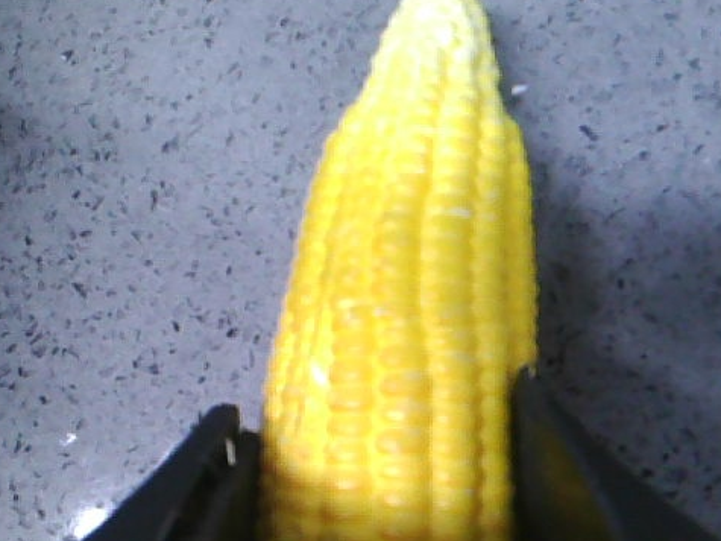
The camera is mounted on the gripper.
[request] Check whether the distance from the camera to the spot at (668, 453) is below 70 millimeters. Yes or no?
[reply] No
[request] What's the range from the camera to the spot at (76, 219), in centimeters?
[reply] Roughly 18 centimeters
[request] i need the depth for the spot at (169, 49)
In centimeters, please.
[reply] Roughly 18 centimeters
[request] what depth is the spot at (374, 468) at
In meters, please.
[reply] Roughly 0.10 meters
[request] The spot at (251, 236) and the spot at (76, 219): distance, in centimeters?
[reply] Roughly 4 centimeters
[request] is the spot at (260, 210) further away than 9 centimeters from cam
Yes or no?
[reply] Yes
